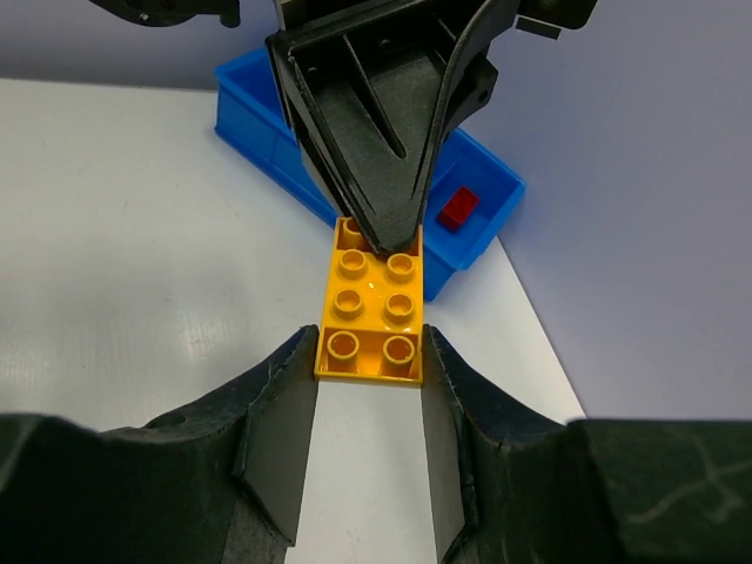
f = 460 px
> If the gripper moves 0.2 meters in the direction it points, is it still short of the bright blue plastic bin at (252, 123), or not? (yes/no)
Yes.
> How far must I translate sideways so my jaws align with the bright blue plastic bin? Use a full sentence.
The side-to-side move that centers the gripper on the bright blue plastic bin is 0.146 meters left.
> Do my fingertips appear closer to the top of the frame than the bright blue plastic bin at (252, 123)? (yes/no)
No.
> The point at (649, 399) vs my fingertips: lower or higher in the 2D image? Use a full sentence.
In the 2D image, the point at (649, 399) appears lower than the fingertips.
